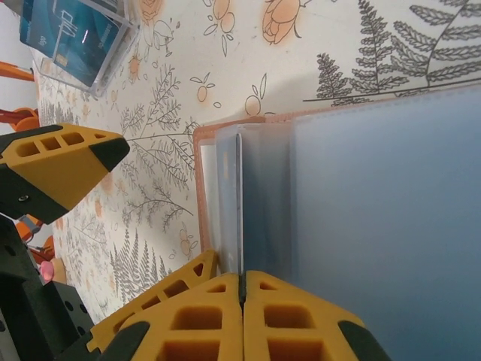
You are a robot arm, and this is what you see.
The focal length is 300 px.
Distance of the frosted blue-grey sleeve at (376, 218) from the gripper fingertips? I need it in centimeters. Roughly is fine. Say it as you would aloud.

Five centimetres

